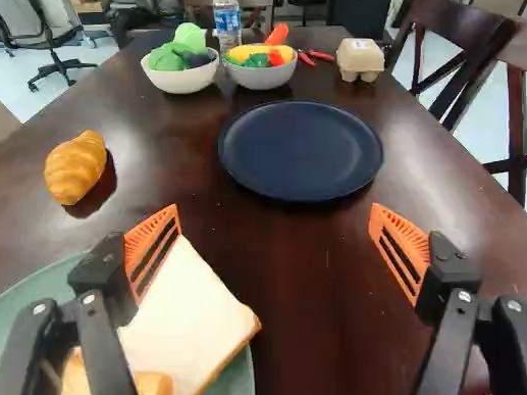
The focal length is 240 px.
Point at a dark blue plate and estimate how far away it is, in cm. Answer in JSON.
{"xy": [288, 150], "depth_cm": 38.1}
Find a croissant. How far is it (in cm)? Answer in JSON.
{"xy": [75, 163], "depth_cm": 29.7}
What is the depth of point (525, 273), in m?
0.235
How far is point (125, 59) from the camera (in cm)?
72.6
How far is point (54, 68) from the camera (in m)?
2.325
